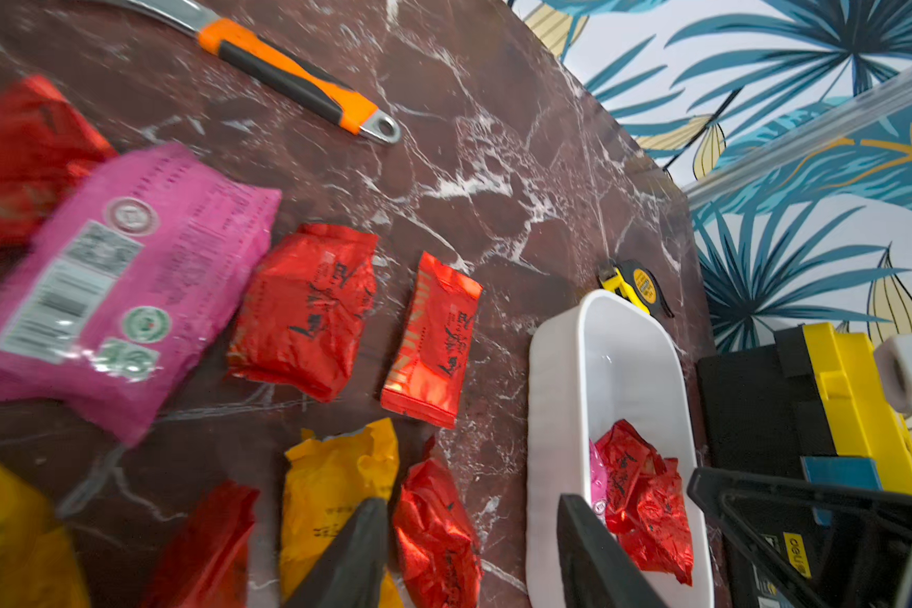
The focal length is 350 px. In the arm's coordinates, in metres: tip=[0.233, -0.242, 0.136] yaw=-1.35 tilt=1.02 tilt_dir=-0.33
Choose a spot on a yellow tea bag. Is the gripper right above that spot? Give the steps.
Yellow tea bag: at (344, 470)
Going straight down, the gripper lands at: (344, 484)
Error right in the image ≈ 0.000 m
Error up in the image ≈ 0.006 m
Image right, in the arm's axes = (cos(yaw), sin(yaw)) = (cos(-1.35), sin(-1.35)) = (0.219, -0.976)
Image up, in the arm's axes = (-sin(yaw), cos(yaw)) = (0.976, 0.219)
Move = error right × image right + error up × image up = 0.000 × (0.219, -0.976) + 0.006 × (0.976, 0.219) = (0.006, 0.001) m
Goal = tip + move = (0.233, -0.242) + (0.006, 0.001) = (0.239, -0.241) m
Distance to move = √(0.006² + 0.001²) = 0.006 m
Lined up (within 0.02 m)? 0.006 < 0.02, so yes
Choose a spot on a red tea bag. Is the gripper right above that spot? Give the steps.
Red tea bag: at (435, 533)
Going straight down, the gripper lands at: (344, 484)
Error right in the image ≈ 0.044 m
Error up in the image ≈ -0.022 m
Image right, in the arm's axes = (cos(yaw), sin(yaw)) = (cos(-1.35), sin(-1.35)) = (0.219, -0.976)
Image up, in the arm's axes = (-sin(yaw), cos(yaw)) = (0.976, 0.219)
Move = error right × image right + error up × image up = 0.044 × (0.219, -0.976) + (-0.022) × (0.976, 0.219) = (-0.012, -0.048) m
Goal = tip + move = (0.233, -0.242) + (-0.012, -0.048) = (0.221, -0.290) m
Distance to move = √((-0.012)² + (-0.048)²) = 0.049 m
Lined up (within 0.02 m)? 0.049 ≥ 0.02, so no
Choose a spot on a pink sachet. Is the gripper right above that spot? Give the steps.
Pink sachet: at (105, 316)
Going straight down, the gripper lands at: (344, 484)
Error right in the image ≈ -0.093 m
Error up in the image ≈ 0.059 m
Image right, in the arm's axes = (cos(yaw), sin(yaw)) = (cos(-1.35), sin(-1.35)) = (0.219, -0.976)
Image up, in the arm's axes = (-sin(yaw), cos(yaw)) = (0.976, 0.219)
Move = error right × image right + error up × image up = -0.093 × (0.219, -0.976) + 0.059 × (0.976, 0.219) = (0.037, 0.104) m
Goal = tip + move = (0.233, -0.242) + (0.037, 0.104) = (0.270, -0.138) m
Distance to move = √(0.037² + 0.104²) = 0.110 m
Lined up (within 0.02 m)? 0.110 ≥ 0.02, so no
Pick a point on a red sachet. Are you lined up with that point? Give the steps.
Red sachet: at (300, 327)
Going straight down, the gripper lands at: (344, 484)
Error right in the image ≈ -0.028 m
Error up in the image ≈ 0.066 m
Image right, in the arm's axes = (cos(yaw), sin(yaw)) = (cos(-1.35), sin(-1.35)) = (0.219, -0.976)
Image up, in the arm's axes = (-sin(yaw), cos(yaw)) = (0.976, 0.219)
Move = error right × image right + error up × image up = -0.028 × (0.219, -0.976) + 0.066 × (0.976, 0.219) = (0.058, 0.042) m
Goal = tip + move = (0.233, -0.242) + (0.058, 0.042) = (0.291, -0.200) m
Distance to move = √(0.058² + 0.042²) = 0.072 m
Lined up (within 0.02 m)? 0.072 ≥ 0.02, so no
